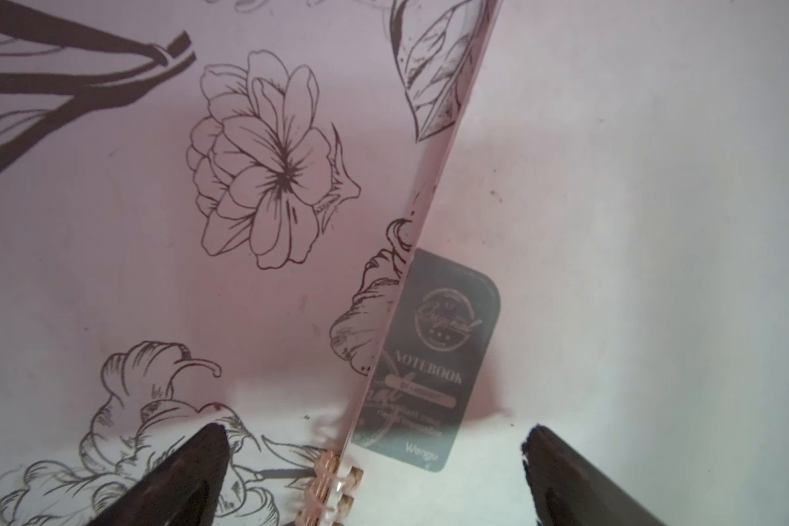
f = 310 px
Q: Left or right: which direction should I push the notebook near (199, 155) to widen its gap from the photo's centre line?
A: left
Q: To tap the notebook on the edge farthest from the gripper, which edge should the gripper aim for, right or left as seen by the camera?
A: left
